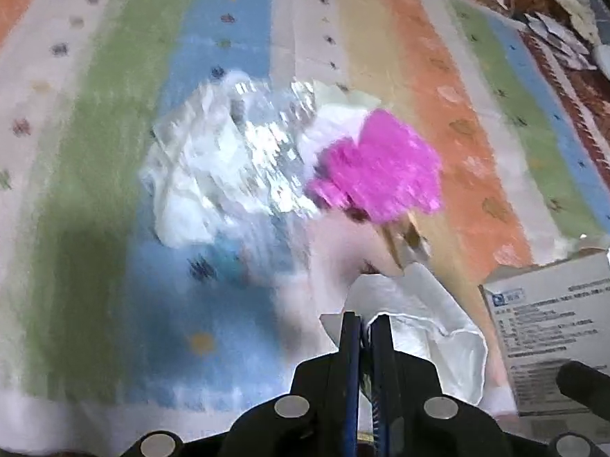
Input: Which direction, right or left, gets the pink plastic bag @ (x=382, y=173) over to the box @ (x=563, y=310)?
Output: right
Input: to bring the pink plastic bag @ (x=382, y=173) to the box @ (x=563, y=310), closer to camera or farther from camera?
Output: closer
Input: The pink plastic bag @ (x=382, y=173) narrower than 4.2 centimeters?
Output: Nope
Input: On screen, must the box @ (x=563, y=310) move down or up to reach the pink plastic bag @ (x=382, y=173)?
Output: up
